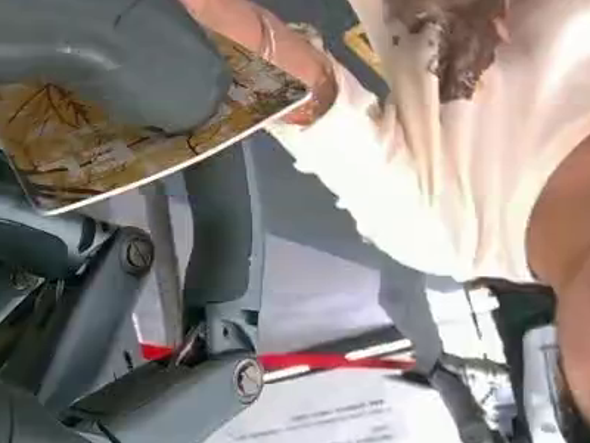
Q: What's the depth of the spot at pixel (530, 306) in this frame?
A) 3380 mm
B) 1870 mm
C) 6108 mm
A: B)
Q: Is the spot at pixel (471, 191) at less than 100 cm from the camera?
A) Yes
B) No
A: A)
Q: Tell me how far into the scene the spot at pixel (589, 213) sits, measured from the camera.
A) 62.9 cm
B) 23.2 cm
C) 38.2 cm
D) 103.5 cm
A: A)
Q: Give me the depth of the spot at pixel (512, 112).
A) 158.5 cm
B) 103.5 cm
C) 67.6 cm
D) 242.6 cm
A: C)
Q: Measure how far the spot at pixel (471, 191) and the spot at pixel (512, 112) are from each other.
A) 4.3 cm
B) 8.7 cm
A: B)
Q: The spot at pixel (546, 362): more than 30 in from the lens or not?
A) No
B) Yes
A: B)
